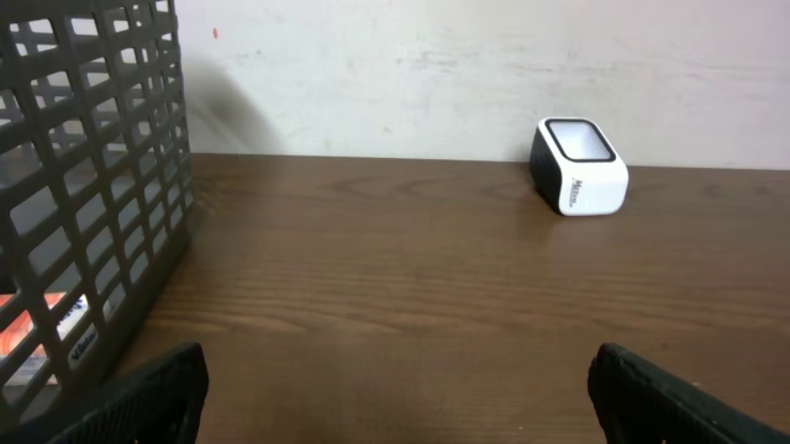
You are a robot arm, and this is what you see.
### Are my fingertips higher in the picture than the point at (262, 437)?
Yes.

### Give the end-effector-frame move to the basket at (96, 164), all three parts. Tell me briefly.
167 mm left, 4 mm up and 141 mm forward.

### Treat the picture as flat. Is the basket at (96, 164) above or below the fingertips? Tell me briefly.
In the picture, the basket at (96, 164) is above the fingertips.

